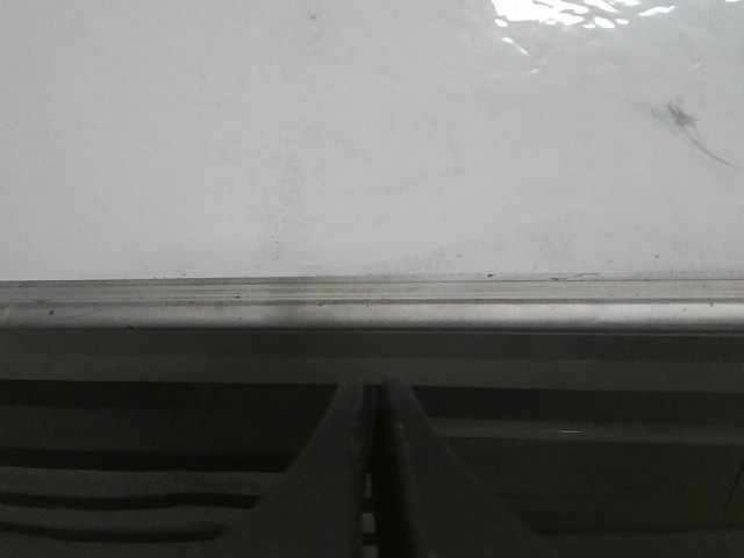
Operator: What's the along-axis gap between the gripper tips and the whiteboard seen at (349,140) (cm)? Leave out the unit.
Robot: 12.2
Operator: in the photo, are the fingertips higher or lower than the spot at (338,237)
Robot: lower
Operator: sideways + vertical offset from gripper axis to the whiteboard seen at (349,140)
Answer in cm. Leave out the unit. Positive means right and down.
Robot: (-0.7, -3.7)
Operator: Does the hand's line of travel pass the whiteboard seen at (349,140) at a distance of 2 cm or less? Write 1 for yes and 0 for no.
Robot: 0
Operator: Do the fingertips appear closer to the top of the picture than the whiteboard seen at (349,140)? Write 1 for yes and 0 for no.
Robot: 0
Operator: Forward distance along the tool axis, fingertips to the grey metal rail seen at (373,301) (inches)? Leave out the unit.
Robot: 3.8
